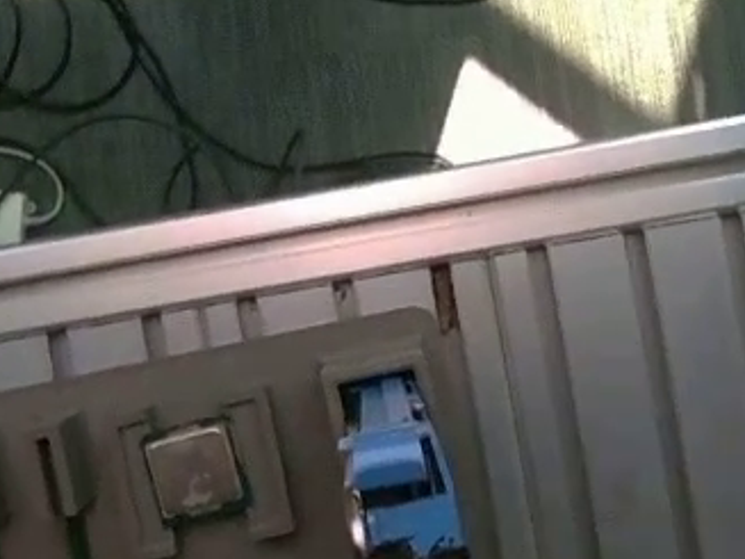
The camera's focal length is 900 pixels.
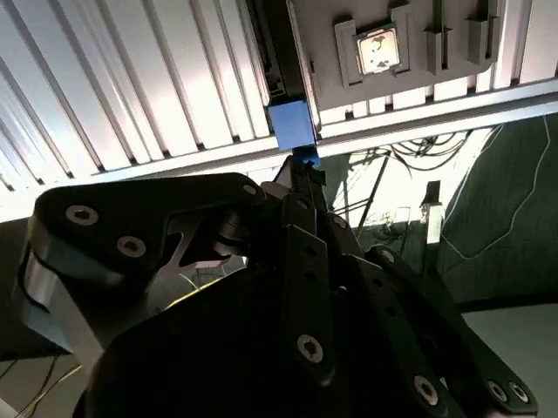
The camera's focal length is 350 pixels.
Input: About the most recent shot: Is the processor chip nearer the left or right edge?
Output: right
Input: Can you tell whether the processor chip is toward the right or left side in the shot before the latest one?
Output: left
